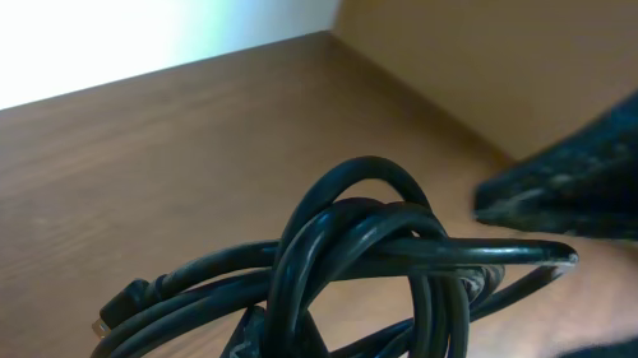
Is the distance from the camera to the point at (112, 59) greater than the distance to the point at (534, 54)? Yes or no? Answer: No.
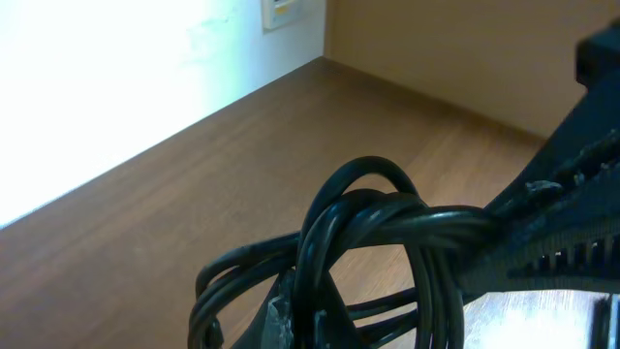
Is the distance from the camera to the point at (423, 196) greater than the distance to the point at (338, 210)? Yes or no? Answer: Yes.
